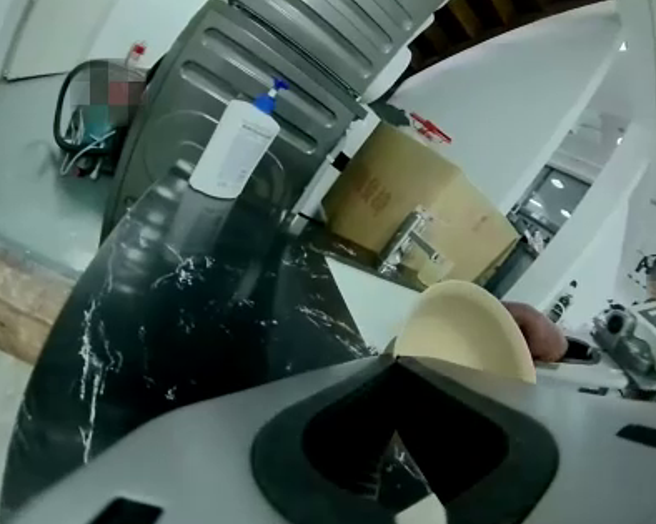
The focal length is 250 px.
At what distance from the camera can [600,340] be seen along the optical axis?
145 millimetres

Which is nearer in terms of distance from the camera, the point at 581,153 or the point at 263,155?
the point at 263,155

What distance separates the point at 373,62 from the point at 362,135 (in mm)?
557

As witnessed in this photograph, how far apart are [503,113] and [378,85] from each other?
998 mm

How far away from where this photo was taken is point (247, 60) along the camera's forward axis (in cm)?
52.2

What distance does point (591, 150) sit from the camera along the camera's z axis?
2.732m

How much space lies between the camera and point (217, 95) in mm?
561

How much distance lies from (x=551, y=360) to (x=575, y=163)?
5764 mm

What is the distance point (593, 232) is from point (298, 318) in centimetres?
198.5

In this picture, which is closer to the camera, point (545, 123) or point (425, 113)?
point (545, 123)

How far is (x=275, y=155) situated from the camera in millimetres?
693

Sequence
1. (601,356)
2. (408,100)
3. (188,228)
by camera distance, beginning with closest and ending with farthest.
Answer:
1. (601,356)
2. (188,228)
3. (408,100)

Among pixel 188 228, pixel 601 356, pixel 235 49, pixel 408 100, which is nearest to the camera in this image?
pixel 601 356

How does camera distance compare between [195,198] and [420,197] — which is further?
[420,197]

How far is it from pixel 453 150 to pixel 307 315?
4.882 ft

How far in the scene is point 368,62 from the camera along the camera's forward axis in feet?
1.877

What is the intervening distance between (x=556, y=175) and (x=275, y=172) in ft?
18.979

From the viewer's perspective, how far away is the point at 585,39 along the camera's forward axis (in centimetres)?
63.4

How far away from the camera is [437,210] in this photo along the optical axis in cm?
64.0

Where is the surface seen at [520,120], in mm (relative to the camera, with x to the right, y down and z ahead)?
(1009, -770, 969)

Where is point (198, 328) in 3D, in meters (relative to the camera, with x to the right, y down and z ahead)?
(-0.103, 0.053, 0.198)

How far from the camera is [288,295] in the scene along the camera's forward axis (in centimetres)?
30.2

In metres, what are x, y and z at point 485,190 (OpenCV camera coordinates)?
(0.789, -0.362, 1.076)
